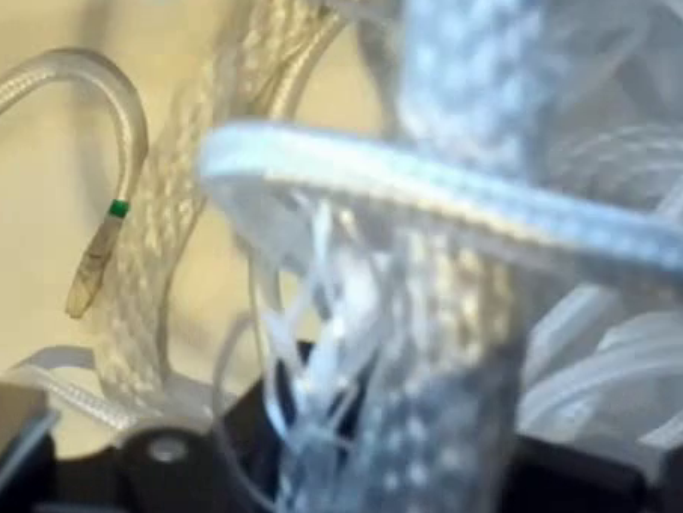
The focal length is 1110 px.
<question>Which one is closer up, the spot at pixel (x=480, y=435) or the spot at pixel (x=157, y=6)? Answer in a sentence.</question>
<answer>It looks like the spot at pixel (x=480, y=435) is nearer.</answer>
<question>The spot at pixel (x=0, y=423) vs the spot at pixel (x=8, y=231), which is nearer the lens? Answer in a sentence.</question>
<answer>The spot at pixel (x=0, y=423) is in front.</answer>
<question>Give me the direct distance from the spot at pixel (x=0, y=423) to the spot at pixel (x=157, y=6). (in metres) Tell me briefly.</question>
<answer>About 0.200 m, straight-line.</answer>
